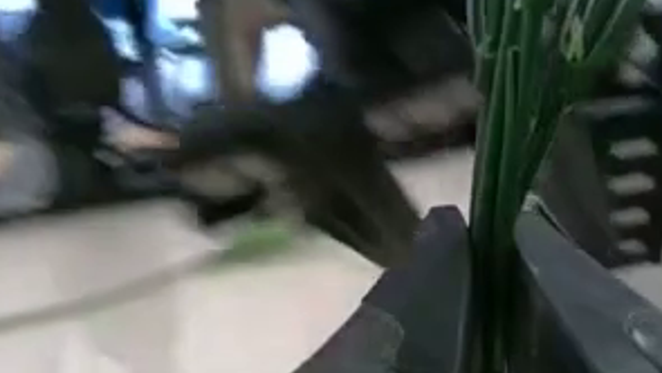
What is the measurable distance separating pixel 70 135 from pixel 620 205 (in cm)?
55.3

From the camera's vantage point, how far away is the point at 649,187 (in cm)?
76.5

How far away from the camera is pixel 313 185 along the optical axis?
0.797 feet

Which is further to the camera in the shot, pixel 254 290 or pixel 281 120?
pixel 254 290

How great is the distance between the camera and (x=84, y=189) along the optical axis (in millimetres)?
647

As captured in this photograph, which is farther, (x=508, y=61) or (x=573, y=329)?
(x=508, y=61)

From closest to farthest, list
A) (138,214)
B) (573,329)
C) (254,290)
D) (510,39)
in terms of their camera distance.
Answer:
(573,329), (510,39), (254,290), (138,214)

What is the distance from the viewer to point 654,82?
753mm

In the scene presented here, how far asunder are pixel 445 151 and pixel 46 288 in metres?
0.363

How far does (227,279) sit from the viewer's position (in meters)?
0.549

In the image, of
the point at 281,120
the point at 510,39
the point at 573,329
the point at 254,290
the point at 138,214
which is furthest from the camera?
the point at 138,214

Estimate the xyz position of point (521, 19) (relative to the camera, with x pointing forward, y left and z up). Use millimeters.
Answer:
(91, -25, 22)

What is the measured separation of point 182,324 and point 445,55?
325 mm

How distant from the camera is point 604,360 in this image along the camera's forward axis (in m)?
0.062

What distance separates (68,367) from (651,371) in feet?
1.553

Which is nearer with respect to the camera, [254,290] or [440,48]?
[440,48]

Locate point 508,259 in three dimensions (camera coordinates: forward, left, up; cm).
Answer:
(9.1, -2.3, -0.9)

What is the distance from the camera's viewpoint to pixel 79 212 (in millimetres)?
655

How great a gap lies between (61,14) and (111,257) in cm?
18.9

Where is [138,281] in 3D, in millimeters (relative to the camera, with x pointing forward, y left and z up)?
(558, 138, -68)

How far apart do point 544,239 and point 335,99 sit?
5.68 inches

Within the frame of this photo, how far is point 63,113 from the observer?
23.93 inches

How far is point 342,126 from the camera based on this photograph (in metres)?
0.229
